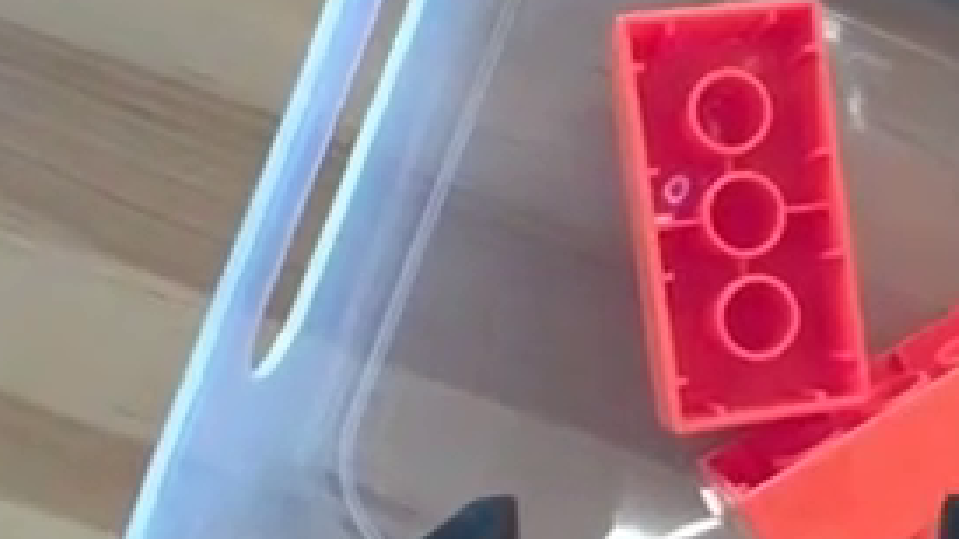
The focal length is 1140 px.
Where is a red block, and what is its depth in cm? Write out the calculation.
Position in the image: (726, 103)
Edges: (712, 7), (765, 420)
Size in the image = √((765 - 712)² + (420 - 7)²) = 416 px
True size ≈ 6.4 cm
Depth = focal length × true size / size in the image = 1140 × 6.4 / 416 = 17.5 cm
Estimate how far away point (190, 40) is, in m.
0.193
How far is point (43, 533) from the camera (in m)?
0.193
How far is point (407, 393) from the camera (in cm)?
20.0
